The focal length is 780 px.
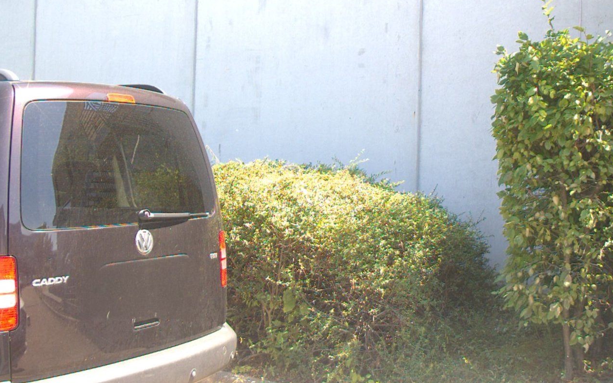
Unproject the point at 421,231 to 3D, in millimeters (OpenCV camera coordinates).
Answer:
(778, 259, 5274)

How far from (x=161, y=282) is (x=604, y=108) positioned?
2.59 m

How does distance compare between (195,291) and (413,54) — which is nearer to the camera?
(195,291)

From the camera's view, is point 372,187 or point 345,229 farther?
point 372,187

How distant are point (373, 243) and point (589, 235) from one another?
4.38ft

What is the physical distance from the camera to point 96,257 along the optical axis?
364 cm

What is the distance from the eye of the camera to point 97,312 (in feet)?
11.8

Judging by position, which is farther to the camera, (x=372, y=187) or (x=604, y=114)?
(x=372, y=187)

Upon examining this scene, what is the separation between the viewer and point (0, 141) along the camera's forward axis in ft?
11.1

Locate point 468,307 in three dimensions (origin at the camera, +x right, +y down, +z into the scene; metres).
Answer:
(1.23, 0.84, 5.96)

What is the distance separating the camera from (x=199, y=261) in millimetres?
4059

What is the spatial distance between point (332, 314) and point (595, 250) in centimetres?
168

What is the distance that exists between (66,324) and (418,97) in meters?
4.61

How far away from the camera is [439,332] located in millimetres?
5114

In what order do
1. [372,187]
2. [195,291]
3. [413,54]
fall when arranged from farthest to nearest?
[413,54] → [372,187] → [195,291]

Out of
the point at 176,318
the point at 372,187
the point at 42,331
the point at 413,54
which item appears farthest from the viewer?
the point at 413,54

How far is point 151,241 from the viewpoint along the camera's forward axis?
12.5 feet

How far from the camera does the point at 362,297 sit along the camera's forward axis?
5.11 meters

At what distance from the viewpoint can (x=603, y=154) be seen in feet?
14.6

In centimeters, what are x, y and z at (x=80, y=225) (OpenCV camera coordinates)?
(-106, 15, 370)

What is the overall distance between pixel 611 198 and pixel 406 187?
2881 mm

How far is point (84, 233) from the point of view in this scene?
3.52 m

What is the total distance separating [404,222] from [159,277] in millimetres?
1965
